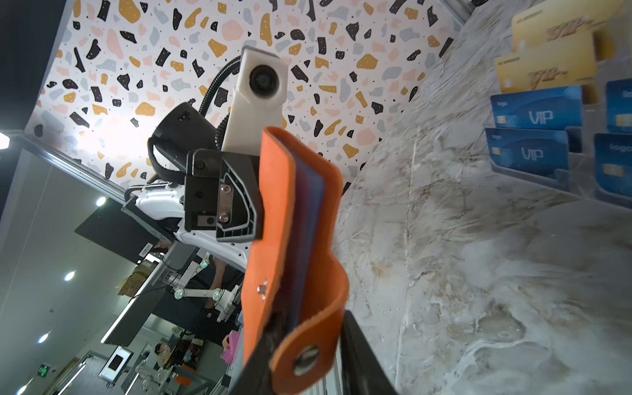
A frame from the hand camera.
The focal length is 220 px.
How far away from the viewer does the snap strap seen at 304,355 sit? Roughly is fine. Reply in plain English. Roughly 7 cm from the viewpoint.
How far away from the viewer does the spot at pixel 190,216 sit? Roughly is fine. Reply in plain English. Roughly 18 cm from the viewpoint.
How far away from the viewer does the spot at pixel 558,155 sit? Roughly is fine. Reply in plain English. Roughly 20 cm from the viewpoint.
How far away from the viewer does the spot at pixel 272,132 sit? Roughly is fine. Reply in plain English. Roughly 11 cm from the viewpoint.
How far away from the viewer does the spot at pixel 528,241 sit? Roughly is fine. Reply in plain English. Roughly 21 cm from the viewpoint.
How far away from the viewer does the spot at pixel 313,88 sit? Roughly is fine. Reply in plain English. Roughly 69 cm from the viewpoint.
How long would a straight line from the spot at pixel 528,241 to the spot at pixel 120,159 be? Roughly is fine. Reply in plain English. Around 101 cm, point to point.
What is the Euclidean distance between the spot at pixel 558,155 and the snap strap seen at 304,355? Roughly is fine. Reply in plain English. Best guess: 27 cm.
